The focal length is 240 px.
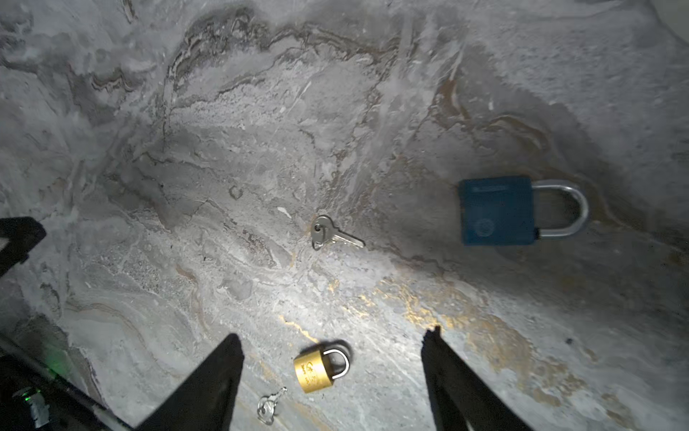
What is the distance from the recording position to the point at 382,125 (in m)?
0.17

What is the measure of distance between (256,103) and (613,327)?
273mm

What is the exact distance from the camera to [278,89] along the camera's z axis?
200mm

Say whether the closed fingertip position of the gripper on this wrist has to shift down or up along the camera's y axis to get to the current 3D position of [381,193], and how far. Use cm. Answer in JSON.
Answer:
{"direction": "up", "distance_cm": 6.1}

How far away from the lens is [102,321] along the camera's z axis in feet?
0.88

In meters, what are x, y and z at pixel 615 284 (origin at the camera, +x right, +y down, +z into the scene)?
(0.156, 0.039, 0.132)

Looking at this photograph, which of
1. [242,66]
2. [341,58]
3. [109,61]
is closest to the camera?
[341,58]

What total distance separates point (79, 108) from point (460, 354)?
1.472 feet

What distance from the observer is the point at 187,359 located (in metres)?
0.23

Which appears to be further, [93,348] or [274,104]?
[93,348]

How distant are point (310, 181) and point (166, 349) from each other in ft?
0.70

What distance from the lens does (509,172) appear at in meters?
0.15

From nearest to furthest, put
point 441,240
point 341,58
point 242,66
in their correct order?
point 441,240 → point 341,58 → point 242,66

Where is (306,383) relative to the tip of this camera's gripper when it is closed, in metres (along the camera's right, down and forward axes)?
(-0.018, 0.070, 0.083)

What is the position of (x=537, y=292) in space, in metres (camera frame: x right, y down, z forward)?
(0.122, 0.046, 0.144)

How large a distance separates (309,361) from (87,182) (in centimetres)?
31.4

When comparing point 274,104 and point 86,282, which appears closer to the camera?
point 274,104

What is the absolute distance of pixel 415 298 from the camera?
0.541 feet

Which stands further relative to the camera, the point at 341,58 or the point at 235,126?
the point at 235,126

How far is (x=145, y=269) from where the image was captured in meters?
0.25

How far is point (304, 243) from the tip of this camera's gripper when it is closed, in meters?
0.10

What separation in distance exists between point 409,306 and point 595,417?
0.11 metres

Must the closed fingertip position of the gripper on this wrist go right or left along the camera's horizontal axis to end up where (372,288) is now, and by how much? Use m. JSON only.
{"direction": "right", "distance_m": 0.030}

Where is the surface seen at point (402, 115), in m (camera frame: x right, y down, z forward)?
(0.049, -0.061, 0.169)

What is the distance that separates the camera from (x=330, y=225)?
0.18 m

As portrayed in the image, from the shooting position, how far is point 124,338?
25.5 centimetres

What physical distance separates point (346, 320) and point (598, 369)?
14.5cm
